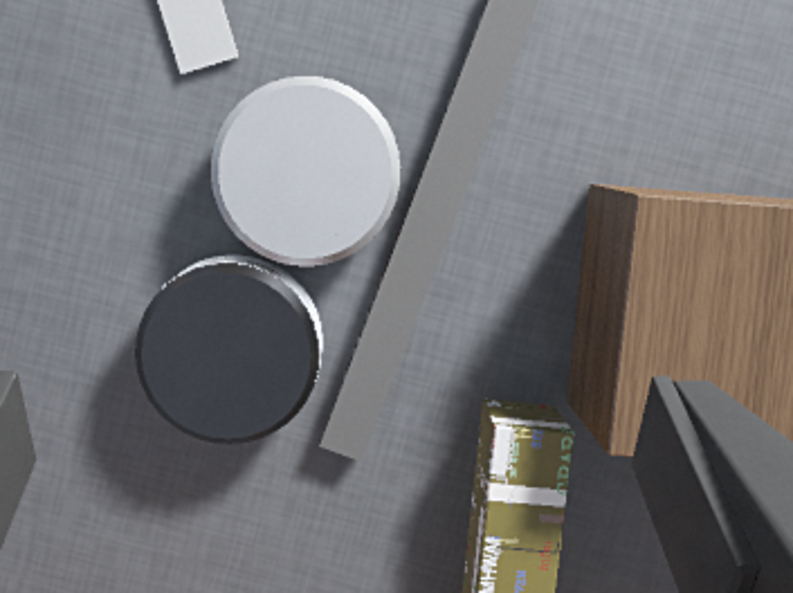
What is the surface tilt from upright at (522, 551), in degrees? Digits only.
90
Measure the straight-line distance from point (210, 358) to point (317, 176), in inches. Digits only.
4
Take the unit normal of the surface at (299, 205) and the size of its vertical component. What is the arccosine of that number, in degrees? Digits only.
0
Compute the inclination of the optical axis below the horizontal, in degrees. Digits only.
79
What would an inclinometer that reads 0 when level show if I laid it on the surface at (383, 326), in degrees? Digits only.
0
